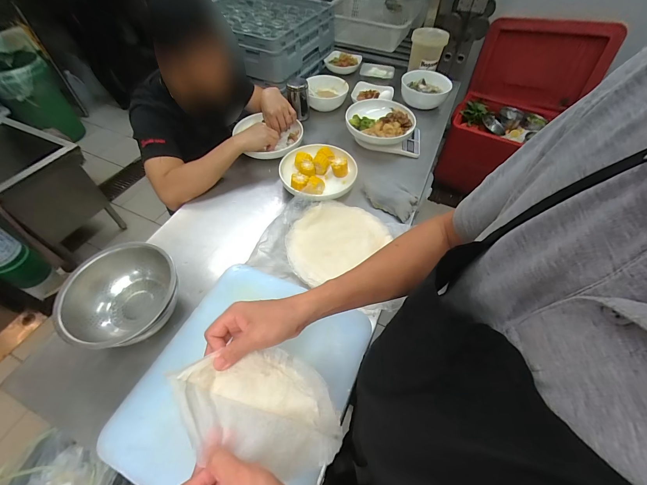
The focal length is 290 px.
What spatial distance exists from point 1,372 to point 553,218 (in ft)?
6.70

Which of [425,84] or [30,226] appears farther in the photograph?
[30,226]

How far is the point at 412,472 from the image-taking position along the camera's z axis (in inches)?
9.89

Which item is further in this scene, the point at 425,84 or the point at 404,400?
the point at 425,84

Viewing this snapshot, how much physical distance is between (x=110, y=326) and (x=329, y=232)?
1.636ft

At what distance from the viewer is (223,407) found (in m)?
0.34

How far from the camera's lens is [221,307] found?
0.60m

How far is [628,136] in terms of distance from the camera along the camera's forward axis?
7.27 inches

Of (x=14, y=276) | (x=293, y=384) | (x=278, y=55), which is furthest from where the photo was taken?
(x=14, y=276)

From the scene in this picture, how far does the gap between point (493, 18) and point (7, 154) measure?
2.94 metres

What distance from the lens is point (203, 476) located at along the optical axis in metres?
0.29

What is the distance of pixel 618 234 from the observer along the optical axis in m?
0.16

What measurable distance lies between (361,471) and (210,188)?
759 millimetres

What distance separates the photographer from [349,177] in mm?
835

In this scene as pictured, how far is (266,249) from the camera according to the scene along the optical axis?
2.159 ft

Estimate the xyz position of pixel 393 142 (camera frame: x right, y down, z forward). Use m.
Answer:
(0.220, -0.313, 0.898)

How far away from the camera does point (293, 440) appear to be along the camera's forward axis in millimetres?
343

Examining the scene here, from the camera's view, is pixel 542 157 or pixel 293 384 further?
pixel 293 384

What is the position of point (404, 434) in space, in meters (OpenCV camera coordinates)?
(0.073, 0.175, 0.262)

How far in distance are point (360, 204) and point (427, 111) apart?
0.57 meters

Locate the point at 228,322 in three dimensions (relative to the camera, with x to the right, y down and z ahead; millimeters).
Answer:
(-120, 101, 364)

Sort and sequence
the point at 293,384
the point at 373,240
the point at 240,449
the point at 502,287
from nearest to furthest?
the point at 502,287
the point at 240,449
the point at 293,384
the point at 373,240

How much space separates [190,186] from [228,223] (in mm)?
167
